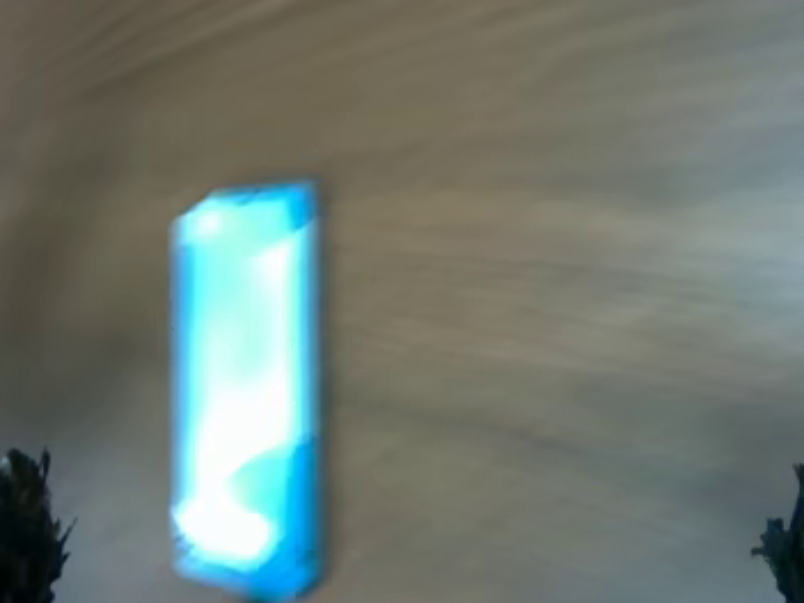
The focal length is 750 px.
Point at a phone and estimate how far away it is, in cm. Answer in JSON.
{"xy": [246, 237], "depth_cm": 30.9}
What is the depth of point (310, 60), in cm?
30.4
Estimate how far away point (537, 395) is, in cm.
23.9
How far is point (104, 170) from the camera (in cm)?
38.5
